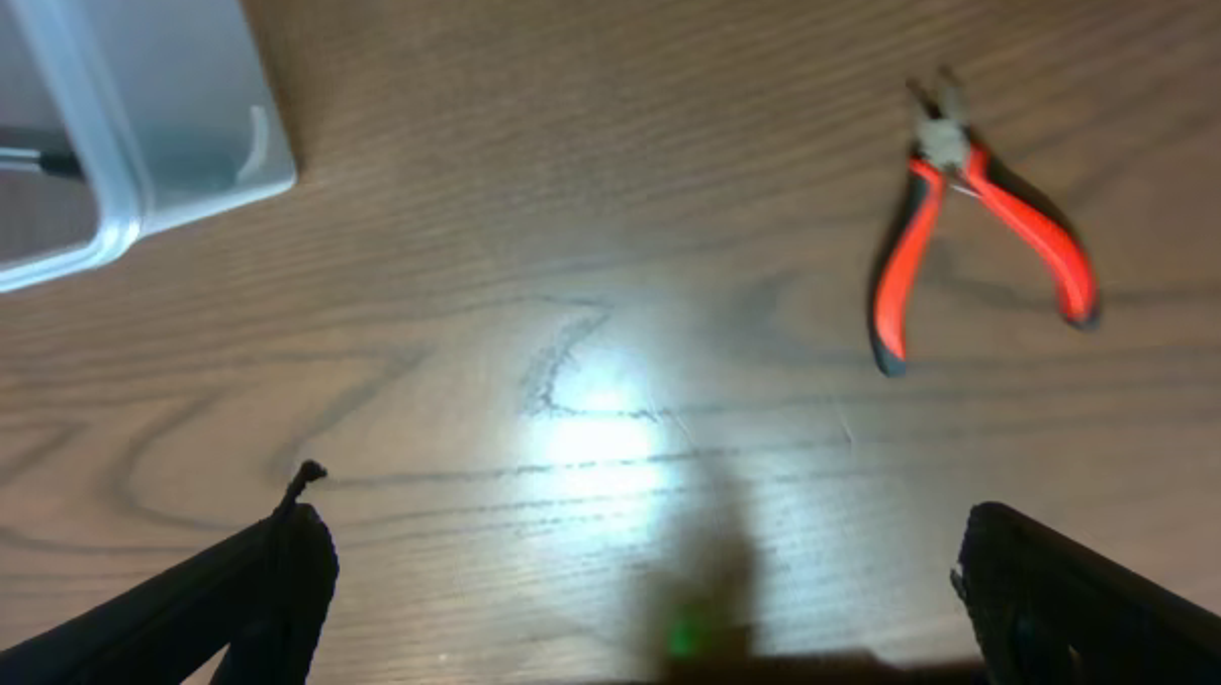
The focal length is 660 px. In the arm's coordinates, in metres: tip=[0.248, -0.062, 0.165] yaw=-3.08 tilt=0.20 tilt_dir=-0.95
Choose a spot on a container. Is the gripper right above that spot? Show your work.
Container: pixel (142, 128)
Where the gripper would land: (689, 292)
Gap right in the picture ≈ -0.157 m
Gap up in the picture ≈ 0.062 m
Picture right, in the arm's axes = (cos(yaw), sin(yaw)) = (cos(-3.08), sin(-3.08)) = (-0.998, -0.062)
Picture up, in the arm's axes = (-sin(yaw), cos(yaw)) = (0.062, -0.998)
Move = gap right × picture right + gap up × picture up = -0.157 × (-0.998, -0.062) + 0.062 × (0.062, -0.998) = (0.161, -0.052) m
Goal = tip + move = (0.248, -0.062) + (0.161, -0.052) = (0.409, -0.114) m
Distance to move = √(0.161² + (-0.052)²) = 0.169 m
Lined up (within 0.02 m)? 0.169 ≥ 0.02, so no
